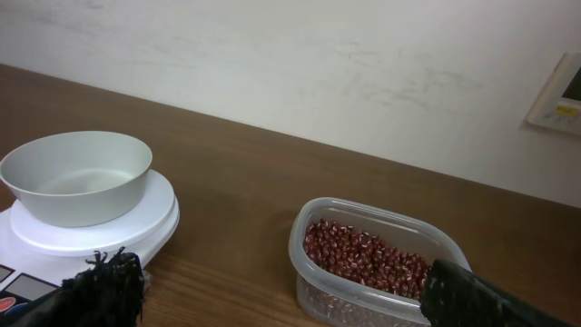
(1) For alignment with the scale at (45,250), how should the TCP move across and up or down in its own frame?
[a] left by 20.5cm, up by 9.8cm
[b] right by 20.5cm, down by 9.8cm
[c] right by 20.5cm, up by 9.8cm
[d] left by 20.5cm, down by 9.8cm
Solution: d
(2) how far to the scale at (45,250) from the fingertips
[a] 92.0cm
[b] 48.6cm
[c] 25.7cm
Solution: c
